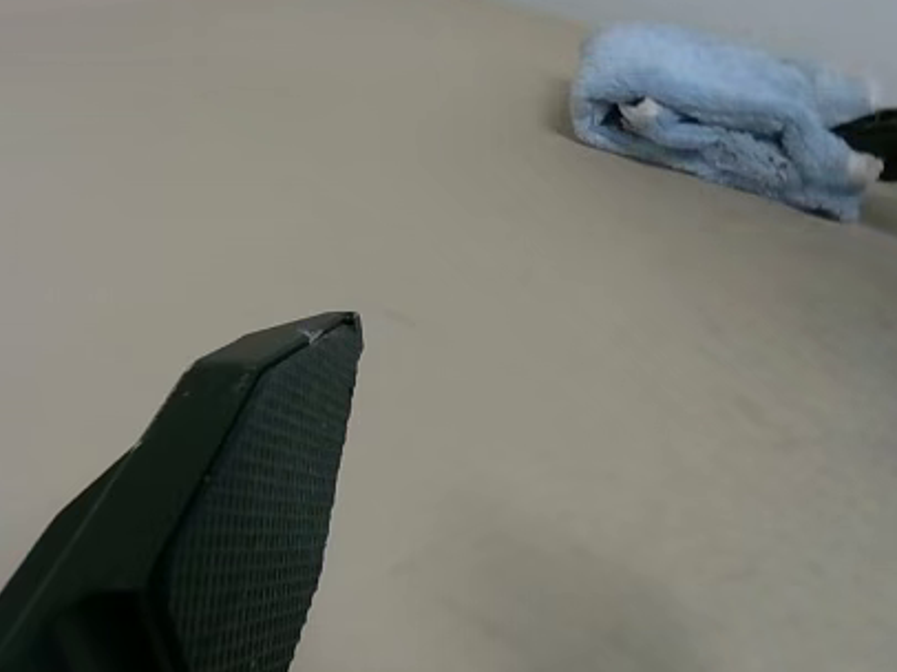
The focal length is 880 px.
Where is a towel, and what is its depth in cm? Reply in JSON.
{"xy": [723, 120], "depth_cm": 41.9}
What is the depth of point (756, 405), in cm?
24.5
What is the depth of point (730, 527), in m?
0.195
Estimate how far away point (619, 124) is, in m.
0.429
